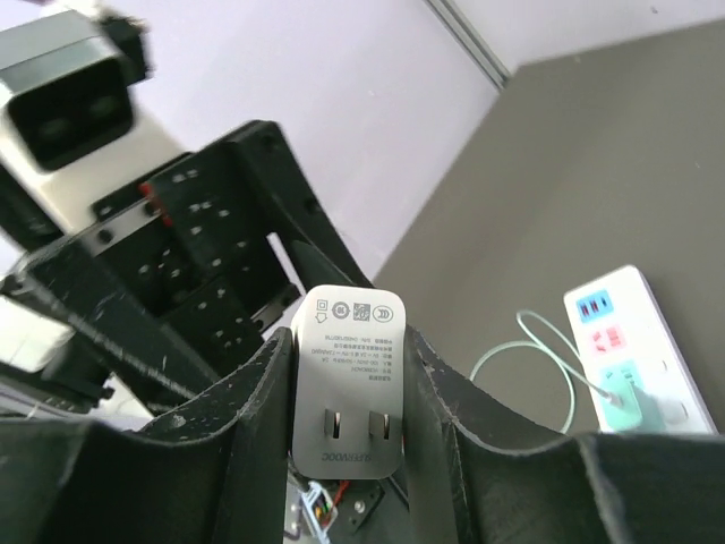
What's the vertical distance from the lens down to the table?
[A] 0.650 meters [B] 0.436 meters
[B]
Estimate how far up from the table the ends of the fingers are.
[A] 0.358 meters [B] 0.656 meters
[A]
